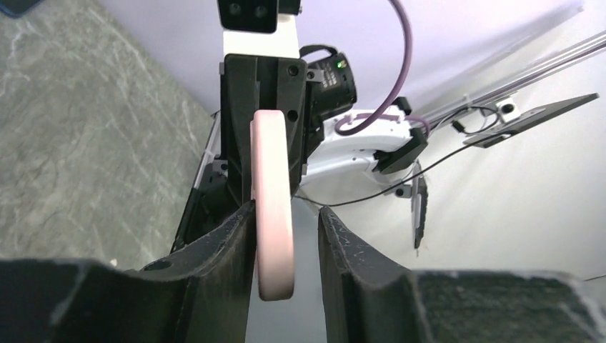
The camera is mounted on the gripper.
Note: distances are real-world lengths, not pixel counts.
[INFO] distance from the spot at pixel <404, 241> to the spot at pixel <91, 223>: 138.3 cm
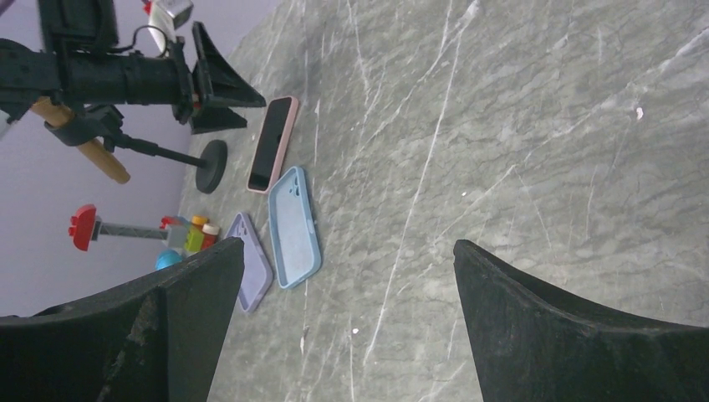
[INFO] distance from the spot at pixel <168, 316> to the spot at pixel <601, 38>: 31.1 cm
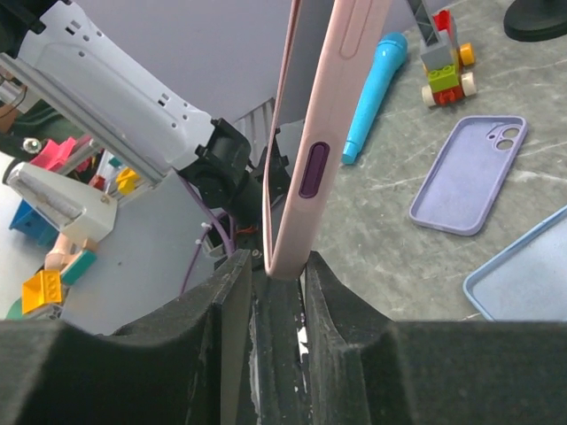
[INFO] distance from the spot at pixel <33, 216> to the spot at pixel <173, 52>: 260.2 cm
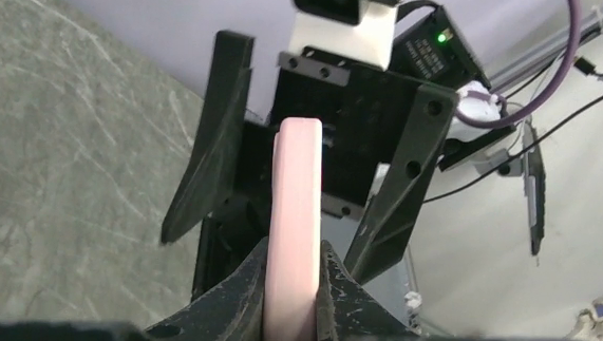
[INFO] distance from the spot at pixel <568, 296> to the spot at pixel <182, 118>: 197.3 cm
